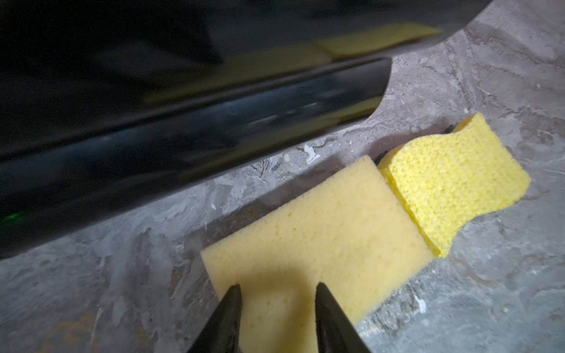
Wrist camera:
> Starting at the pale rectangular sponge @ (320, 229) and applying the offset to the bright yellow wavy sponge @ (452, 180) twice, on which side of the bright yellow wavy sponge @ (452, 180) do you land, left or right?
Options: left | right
right
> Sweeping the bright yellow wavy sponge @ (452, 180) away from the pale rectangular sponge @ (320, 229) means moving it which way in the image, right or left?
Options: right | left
right
